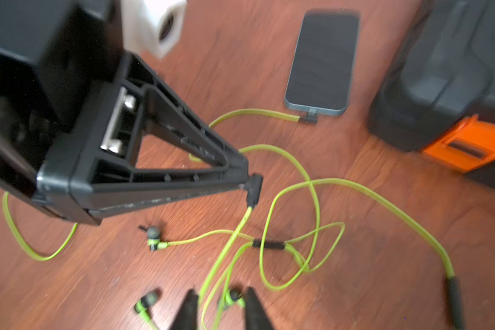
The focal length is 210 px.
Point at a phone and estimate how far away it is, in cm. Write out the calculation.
Position in the image: (318, 88)
Opposite edges: (294, 57), (353, 65)
Span in pixels = sqrt((353 - 294)^2 + (65 - 57)^2) = 60 px
True span: about 6.9 cm
Distance from the camera = focal length * true span / span in pixels = 210 * 6.9 / 60 = 24.1 cm
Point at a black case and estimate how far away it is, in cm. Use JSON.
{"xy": [458, 72], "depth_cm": 15.1}
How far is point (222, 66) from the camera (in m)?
0.29
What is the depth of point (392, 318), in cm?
17.4
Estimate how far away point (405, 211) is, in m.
0.20
